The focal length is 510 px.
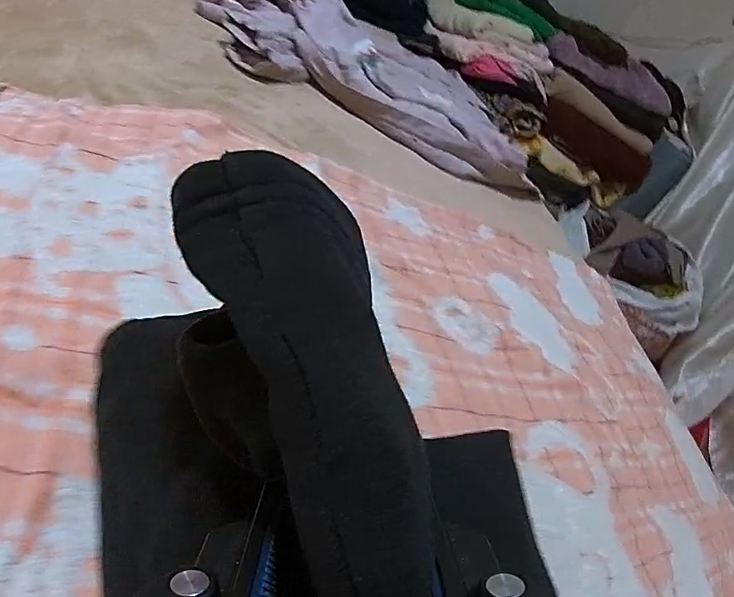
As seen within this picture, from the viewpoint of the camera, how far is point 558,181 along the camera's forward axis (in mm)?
1627

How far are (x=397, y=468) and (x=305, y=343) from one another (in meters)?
0.029

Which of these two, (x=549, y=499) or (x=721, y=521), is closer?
(x=549, y=499)

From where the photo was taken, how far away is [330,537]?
7.7 cm

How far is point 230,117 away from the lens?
0.537m

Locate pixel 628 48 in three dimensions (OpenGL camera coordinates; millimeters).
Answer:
(1207, 1193, -1946)

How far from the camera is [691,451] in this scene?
532 mm

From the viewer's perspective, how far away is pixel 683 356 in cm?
141.8

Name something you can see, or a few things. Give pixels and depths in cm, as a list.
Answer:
- bed (120, 32): 61.3 cm

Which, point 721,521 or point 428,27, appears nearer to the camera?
point 721,521

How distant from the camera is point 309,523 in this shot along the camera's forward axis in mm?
78

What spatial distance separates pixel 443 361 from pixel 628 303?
1253mm

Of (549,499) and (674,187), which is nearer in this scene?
(549,499)

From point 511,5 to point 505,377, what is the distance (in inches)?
58.99

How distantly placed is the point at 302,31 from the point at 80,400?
721mm

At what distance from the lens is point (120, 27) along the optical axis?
2.065ft

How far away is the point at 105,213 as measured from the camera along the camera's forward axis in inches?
13.06

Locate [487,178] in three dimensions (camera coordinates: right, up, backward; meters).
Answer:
(0.194, 0.196, -0.795)
